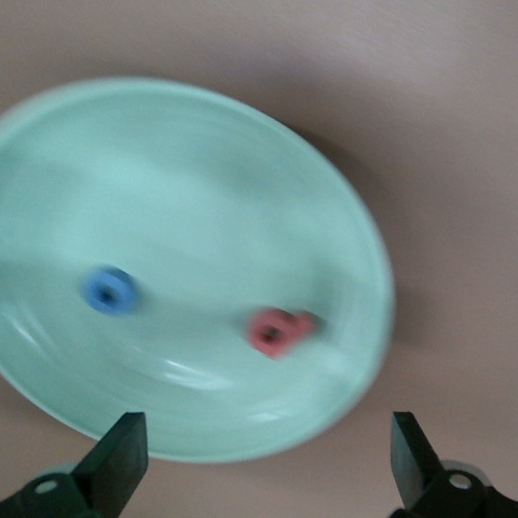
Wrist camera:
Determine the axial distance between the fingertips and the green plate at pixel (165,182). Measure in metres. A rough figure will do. 0.03 metres
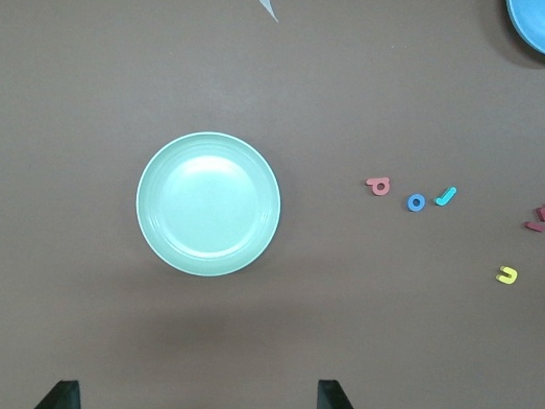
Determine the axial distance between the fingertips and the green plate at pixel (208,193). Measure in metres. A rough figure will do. 0.42 metres
